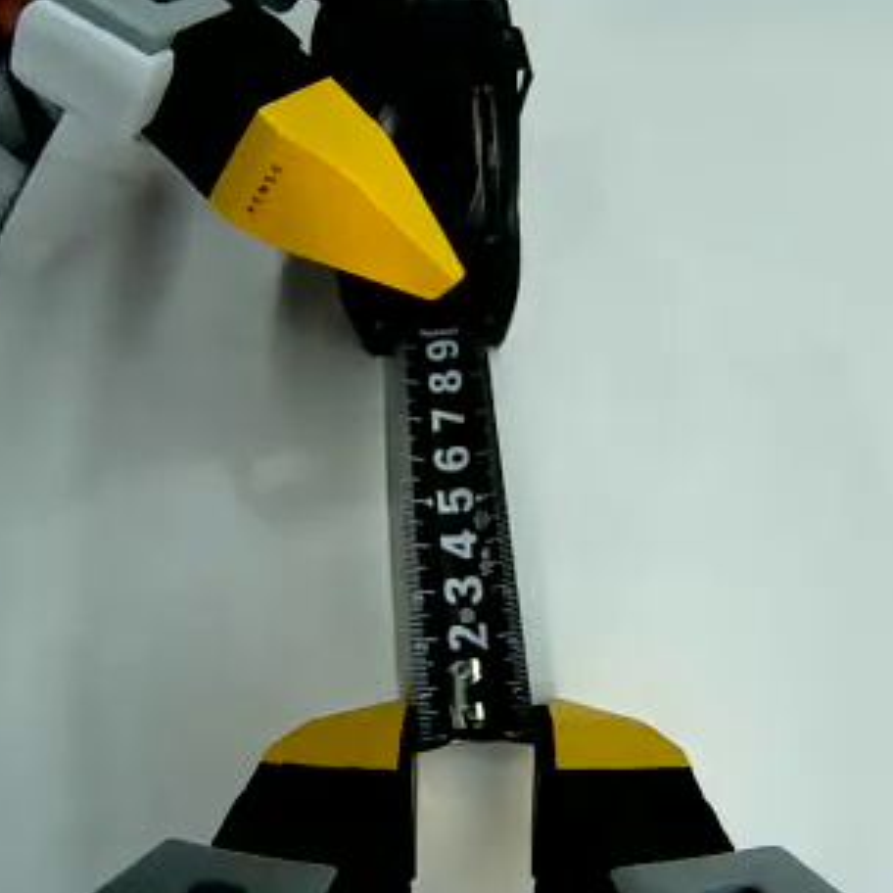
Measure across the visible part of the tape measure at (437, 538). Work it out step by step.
True size ~ 2.2 cm
Endpoints: (398, 542), (509, 532)
Size in pixels = sqrt((509 - 398)**2 + (542 - 532)**2) = 111 px
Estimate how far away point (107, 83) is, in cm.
7.9
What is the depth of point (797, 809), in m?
0.111
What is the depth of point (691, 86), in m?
0.225
